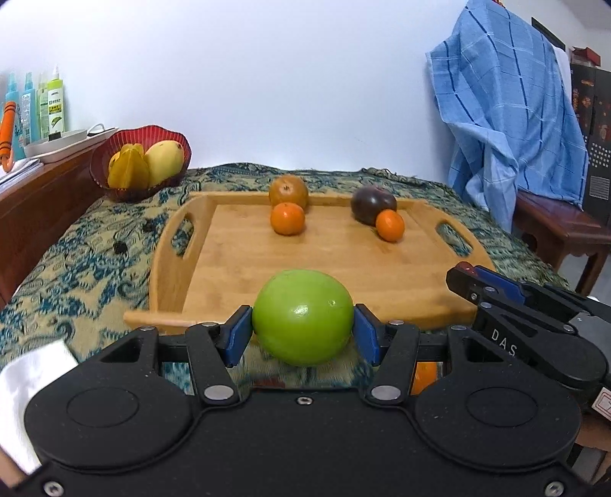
- depth at the red bowl at 115,187: 0.433 metres
- estimated 3D distance, the mandarin at 287,224 to the dark purple fruit at 372,205: 0.120 metres
- the dark purple fruit at 372,205 camera depth: 0.371 metres
- depth reading for point 492,176: 0.584 metres
